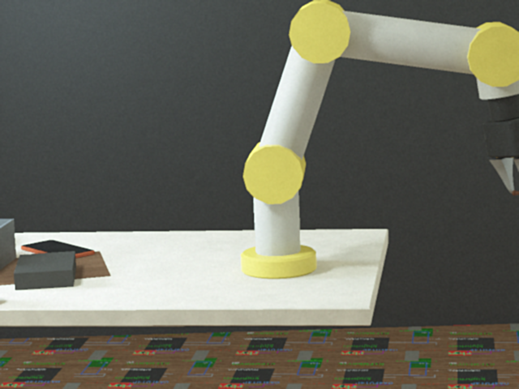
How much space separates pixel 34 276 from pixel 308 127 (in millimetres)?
536

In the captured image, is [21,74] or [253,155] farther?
[21,74]

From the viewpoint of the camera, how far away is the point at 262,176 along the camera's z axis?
241.3cm

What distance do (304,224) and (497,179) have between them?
0.703 m

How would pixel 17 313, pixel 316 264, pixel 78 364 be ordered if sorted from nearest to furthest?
pixel 17 313, pixel 316 264, pixel 78 364

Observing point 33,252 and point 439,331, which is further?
point 439,331

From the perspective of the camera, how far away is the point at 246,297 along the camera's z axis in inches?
91.47

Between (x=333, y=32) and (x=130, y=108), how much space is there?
106.60 inches

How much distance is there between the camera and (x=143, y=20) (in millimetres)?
4946

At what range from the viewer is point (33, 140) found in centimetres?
503.6

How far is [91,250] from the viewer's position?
2.680 meters

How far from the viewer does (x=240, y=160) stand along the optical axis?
16.486ft

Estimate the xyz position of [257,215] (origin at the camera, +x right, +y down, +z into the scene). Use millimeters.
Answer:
(-4, 37, 2461)

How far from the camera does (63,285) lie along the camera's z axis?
2434mm

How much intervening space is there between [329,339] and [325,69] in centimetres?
269.5

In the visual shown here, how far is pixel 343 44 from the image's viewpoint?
2361mm

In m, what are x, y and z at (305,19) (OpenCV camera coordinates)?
(0.076, -0.293, 2.359)

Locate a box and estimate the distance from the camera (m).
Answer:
(45, 271), 2.429 m
